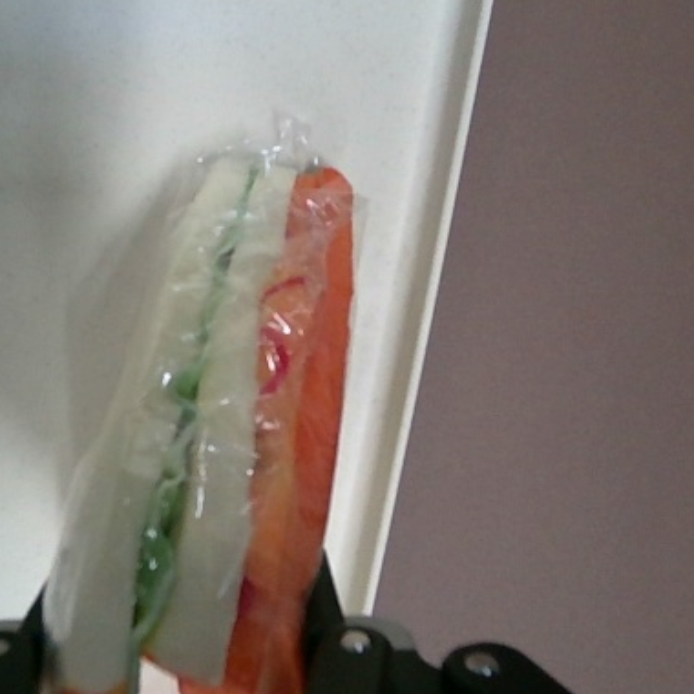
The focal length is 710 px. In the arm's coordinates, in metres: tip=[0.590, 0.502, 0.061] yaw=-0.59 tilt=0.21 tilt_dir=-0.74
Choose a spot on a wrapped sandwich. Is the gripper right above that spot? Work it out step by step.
Wrapped sandwich: at (216, 446)
Going straight down, the gripper lands at: (199, 576)
Offset right in the image ≈ 0.000 m
Offset up in the image ≈ 0.038 m
Image right, in the arm's axes = (cos(yaw), sin(yaw)) = (cos(-0.59), sin(-0.59)) = (0.831, -0.556)
Image up, in the arm's axes = (-sin(yaw), cos(yaw)) = (0.556, 0.831)
Move = offset right * image right + offset up * image up = 0.000 * (0.831, -0.556) + 0.038 * (0.556, 0.831) = (0.021, 0.032) m
Target = tip + move = (0.590, 0.502) + (0.021, 0.032) = (0.611, 0.534) m
Length of the move = sqrt(0.021^2 + 0.032^2) = 0.038 m
Lined up (within 0.02 m)? 0.038 >= 0.02, so no
